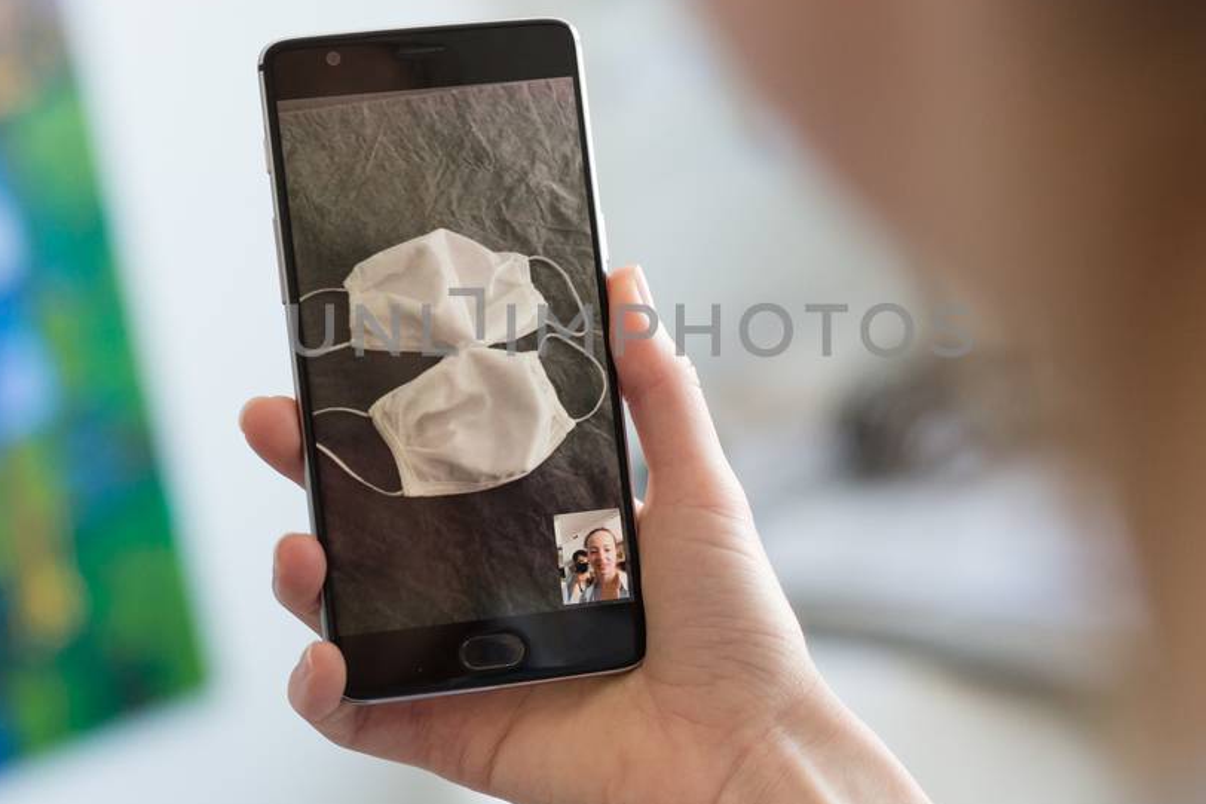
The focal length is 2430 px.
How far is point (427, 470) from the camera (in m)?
0.557
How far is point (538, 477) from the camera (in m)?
0.560
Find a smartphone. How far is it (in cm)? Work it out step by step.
Position in the image: (453, 354)
Edge pixels: (410, 30), (495, 682)
Apparent span = √((495 - 410)² + (682 - 30)²) = 658 px
Real span ≈ 15.1 cm
Distance = focal length × real span / apparent span = 2430 × 15.1 / 658 = 55.8 cm
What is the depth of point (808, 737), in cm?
51.9
